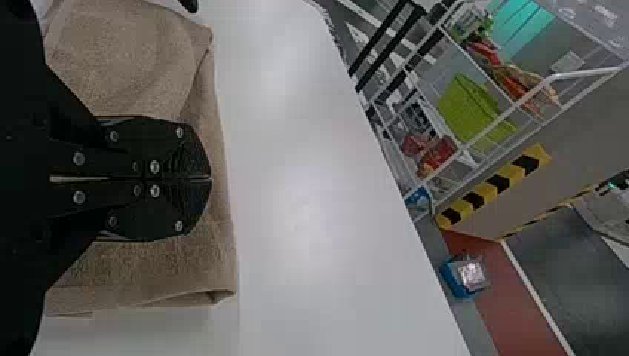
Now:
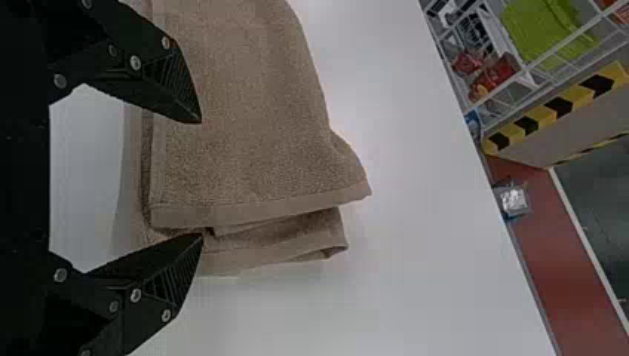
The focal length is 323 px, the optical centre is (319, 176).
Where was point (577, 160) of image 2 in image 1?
[525, 232]
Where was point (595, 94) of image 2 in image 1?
[526, 171]
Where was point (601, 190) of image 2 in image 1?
[551, 261]
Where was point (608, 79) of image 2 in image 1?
[534, 158]
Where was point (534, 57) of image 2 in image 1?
[468, 139]
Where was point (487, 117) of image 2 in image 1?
[436, 193]
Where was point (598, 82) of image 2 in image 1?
[526, 161]
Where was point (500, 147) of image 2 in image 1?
[453, 222]
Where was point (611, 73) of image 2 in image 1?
[535, 153]
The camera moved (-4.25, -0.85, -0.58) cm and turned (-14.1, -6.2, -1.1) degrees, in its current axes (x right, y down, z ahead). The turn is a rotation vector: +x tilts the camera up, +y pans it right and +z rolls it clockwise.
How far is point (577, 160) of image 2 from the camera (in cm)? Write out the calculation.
Match in image 1: (525, 232)
Lens distortion: small
Corrected for the turn = (525, 232) rotated by (14.1, 6.2, 1.1) degrees = (574, 158)
Disparity in x = 574 − 577 = -3 px, too small to triangulate
Estimated depth ≈ 301.6 cm
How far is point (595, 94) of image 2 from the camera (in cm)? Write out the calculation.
Match in image 1: (526, 171)
Lens distortion: small
Corrected for the turn = (526, 171) rotated by (14.1, 6.2, 1.1) degrees = (589, 90)
Disparity in x = 589 − 595 = -6 px, too small to triangulate
Estimated depth ≈ 170.0 cm
